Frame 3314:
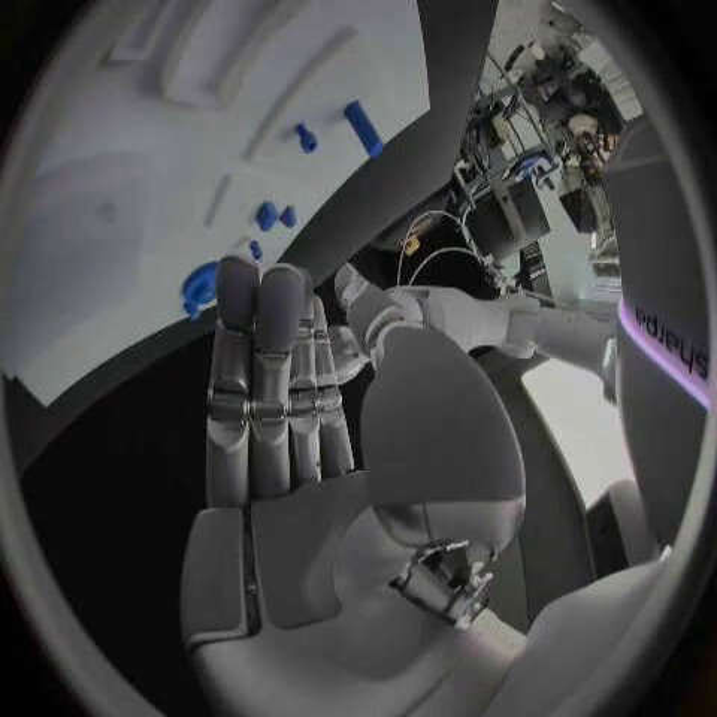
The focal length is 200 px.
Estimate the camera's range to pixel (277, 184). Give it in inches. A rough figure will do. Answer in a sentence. It's 7 inches away.
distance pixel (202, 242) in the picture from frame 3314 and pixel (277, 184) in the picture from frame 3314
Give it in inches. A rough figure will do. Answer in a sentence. It comes to 4 inches.
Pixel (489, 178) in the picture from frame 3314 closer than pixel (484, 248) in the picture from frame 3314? Yes.
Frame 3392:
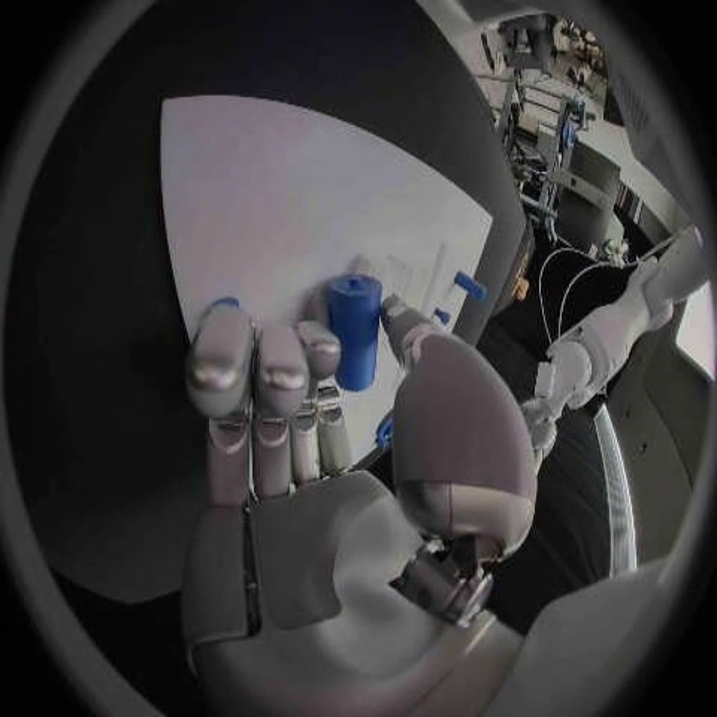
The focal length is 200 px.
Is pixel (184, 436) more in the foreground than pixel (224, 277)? No.
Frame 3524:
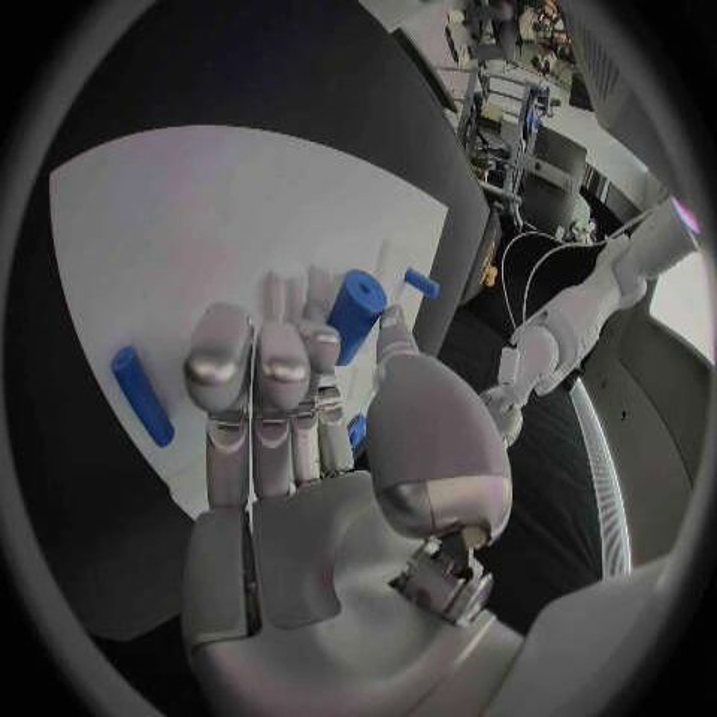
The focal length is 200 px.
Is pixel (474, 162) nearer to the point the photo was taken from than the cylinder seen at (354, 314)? No.
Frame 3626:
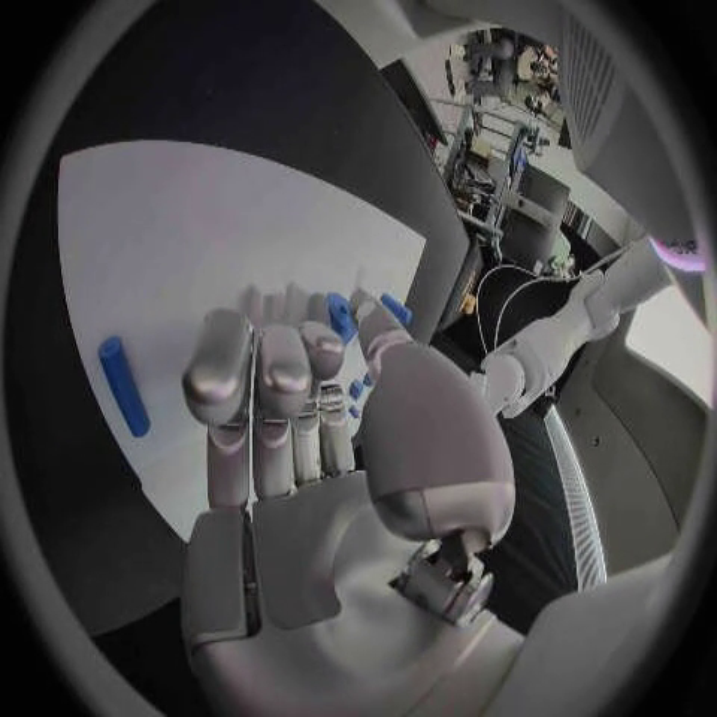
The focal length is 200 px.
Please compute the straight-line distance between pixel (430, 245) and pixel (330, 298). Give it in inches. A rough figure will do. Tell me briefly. 10 inches
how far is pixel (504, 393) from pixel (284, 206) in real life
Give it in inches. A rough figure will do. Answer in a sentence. My estimate is 15 inches.
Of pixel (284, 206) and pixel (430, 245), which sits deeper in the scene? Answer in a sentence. I think pixel (430, 245).
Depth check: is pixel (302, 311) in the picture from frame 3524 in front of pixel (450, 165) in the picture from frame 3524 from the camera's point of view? Yes.
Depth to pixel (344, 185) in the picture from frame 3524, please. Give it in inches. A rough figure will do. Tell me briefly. Estimated at 5 inches.
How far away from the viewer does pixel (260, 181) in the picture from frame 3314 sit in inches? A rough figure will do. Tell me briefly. Roughly 6 inches from the viewpoint.
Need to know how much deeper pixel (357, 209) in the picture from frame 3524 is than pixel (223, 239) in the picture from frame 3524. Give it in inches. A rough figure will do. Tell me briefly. Around 2 inches, I think.
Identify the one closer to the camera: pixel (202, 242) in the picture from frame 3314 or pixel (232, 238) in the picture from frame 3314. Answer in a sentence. Pixel (202, 242) in the picture from frame 3314 is closer to the camera.
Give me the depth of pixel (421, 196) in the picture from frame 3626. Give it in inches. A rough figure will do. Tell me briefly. 9 inches, roughly.
